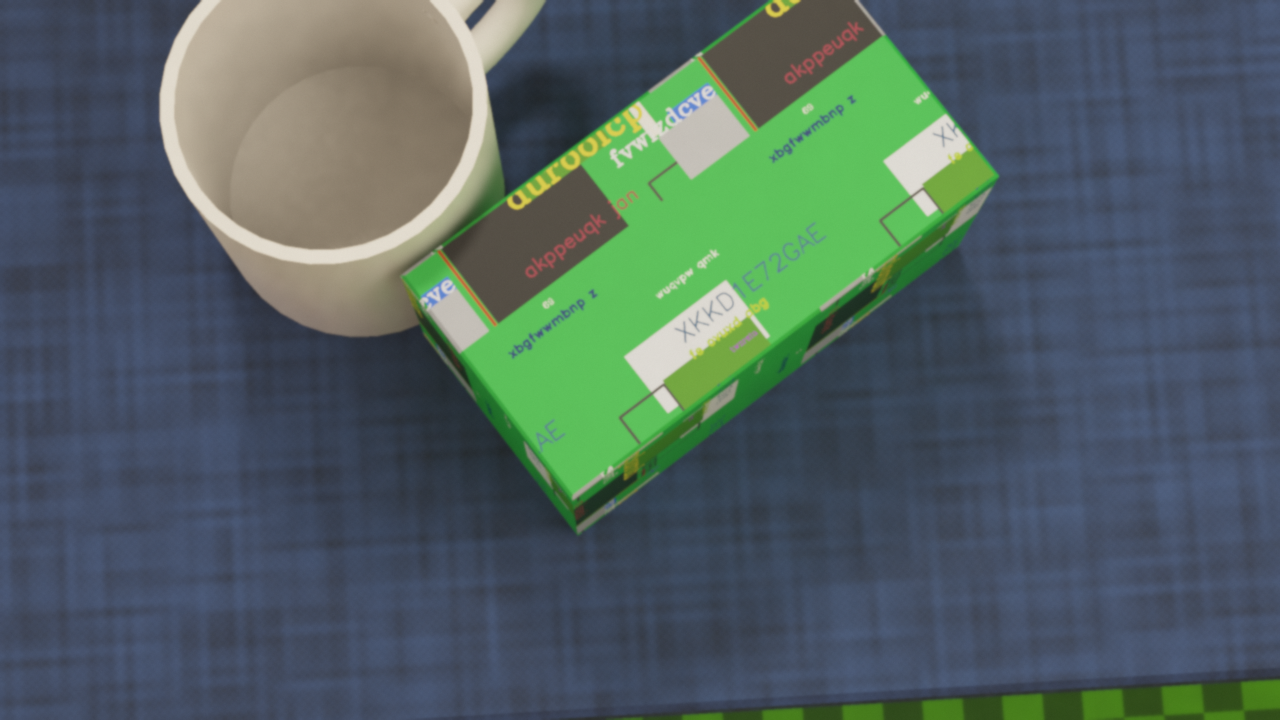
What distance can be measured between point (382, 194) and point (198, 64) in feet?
0.27

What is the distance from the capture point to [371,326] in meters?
0.70

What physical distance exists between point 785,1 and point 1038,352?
0.12 meters

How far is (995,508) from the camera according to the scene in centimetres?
70.8

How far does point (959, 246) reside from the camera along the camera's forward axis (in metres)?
0.72

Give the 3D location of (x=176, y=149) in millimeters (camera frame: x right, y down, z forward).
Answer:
(-101, -46, 625)

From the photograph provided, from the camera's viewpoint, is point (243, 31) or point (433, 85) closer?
point (243, 31)

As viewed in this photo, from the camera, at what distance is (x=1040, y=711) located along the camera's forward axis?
1.61 m

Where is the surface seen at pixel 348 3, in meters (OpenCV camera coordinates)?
(-0.068, -0.083, 0.666)

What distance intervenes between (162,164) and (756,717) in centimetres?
94.3

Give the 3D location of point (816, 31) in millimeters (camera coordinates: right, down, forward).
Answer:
(40, -74, 644)

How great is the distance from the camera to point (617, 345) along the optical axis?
0.63m

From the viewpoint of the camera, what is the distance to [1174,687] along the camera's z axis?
5.298 ft

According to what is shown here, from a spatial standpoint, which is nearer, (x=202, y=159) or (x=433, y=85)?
(x=202, y=159)

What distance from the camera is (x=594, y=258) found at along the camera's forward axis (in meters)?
0.64

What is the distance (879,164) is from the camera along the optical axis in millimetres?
639

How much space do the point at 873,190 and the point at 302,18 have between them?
142mm

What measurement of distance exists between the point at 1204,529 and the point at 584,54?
19.6 cm

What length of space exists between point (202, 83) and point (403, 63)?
0.07m

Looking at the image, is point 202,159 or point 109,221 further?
point 109,221

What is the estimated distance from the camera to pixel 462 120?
719 millimetres
